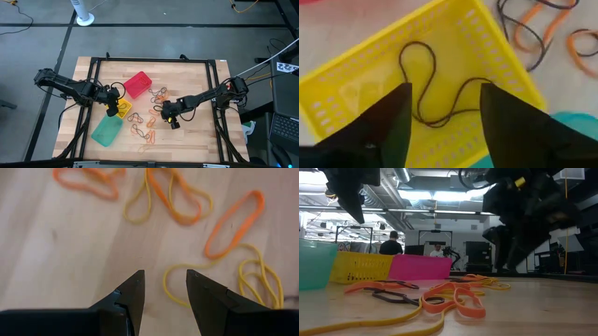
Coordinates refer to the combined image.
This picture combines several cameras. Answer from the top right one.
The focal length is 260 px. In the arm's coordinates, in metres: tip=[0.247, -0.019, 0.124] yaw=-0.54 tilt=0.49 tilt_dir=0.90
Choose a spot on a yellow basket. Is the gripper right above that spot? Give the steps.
Yellow basket: pixel (323, 92)
Spot straight below the gripper: (416, 91)
Error right in the picture ≈ -0.076 m
Error up in the picture ≈ -0.001 m
Picture right, in the arm's axes = (cos(yaw), sin(yaw)) = (cos(-0.54), sin(-0.54)) = (0.858, -0.514)
Picture up, in the arm's axes = (-sin(yaw), cos(yaw)) = (0.514, 0.858)
Move = error right * picture right + error up * picture up = -0.076 * (0.858, -0.514) + (-0.001) * (0.514, 0.858) = (-0.066, 0.038) m
Goal = tip + move = (0.247, -0.019) + (-0.066, 0.038) = (0.181, 0.019) m
Length of the move = sqrt((-0.066)^2 + 0.038^2) = 0.076 m
Lined up (within 0.02 m)? 0.076 >= 0.02, so no
